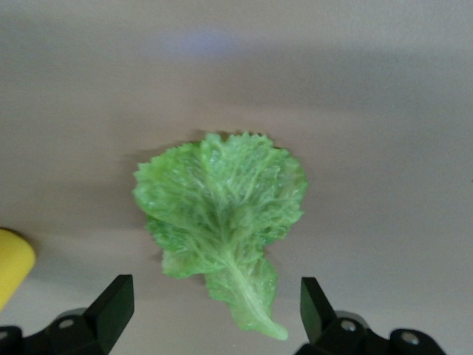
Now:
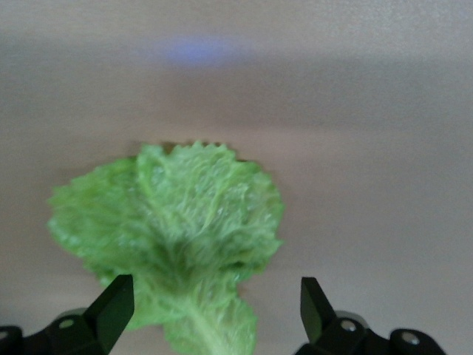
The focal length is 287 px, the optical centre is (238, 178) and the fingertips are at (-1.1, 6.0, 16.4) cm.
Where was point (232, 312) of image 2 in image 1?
[259, 268]
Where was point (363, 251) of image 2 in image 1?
[366, 223]
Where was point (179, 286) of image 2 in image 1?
[224, 244]
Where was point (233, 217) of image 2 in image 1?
[268, 191]
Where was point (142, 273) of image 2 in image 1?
[195, 232]
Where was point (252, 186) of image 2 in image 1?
[283, 168]
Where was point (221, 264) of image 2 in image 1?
[257, 227]
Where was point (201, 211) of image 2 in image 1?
[243, 185]
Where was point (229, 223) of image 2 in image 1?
[265, 196]
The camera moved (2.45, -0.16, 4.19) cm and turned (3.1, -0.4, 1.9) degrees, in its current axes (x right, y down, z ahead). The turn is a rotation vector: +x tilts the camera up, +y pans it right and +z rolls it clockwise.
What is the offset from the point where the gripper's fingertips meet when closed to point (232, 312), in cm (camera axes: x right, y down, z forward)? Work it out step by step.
Match in image 1: (259, 268)
Lens distortion: small
With the camera's turn undone = (259, 268) rotated by (-3.1, 0.4, -1.9) degrees = (265, 285)
Disparity in x = 265 - 232 = 33 px
Pixels from centre = 265 - 238 = 27 px
Depth = (focal length * move right - pixels from centre * move ahead) / disparity = (287 * 2.45 - 27 * 4.19) / 33 = (703.15 - 113.13) / 33 = 590.02 / 33 = 17.9 cm
Right of the camera = (x - centre x) * depth / focal length = (232 - 238) * 17.9 / 287 = -0.4 cm
Down from the camera = (y - centre y) * depth / focal length = (312 - 178) * 17.9 / 287 = 8.4 cm
Offset = (right, down, depth) - fingertips = (-0.4, 8.4, 17.9) - (-1.1, 6.0, 16.4) = (0.7, 2.4, 1.5) cm
Between the fingers? no
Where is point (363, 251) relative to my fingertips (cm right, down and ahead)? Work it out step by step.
Match in image 1: (366, 223)
Lens distortion: small
With the camera's turn undone = (366, 223) rotated by (-3.1, 0.4, -1.9) degrees = (371, 235)
Disparity in y = 235 - 251 = -16 px
Pixels from centre = 235 - 178 = 57 px
Depth = (focal length * move down - pixels from centre * move ahead) / disparity = (287 * (-0.16) - 57 * 4.19) / (-16) = (-45.92 - 238.83) / (-16) = -284.75 / (-16) = 17.8 cm
Right of the camera = (x - centre x) * depth / focal length = (363 - 238) * 17.8 / 287 = 7.8 cm
Down from the camera = (y - centre y) * depth / focal length = (251 - 178) * 17.8 / 287 = 4.5 cm
Offset = (right, down, depth) - fingertips = (7.8, 4.5, 17.8) - (-1.1, 6.0, 16.4) = (8.9, -1.5, 1.4) cm
Between the fingers? no
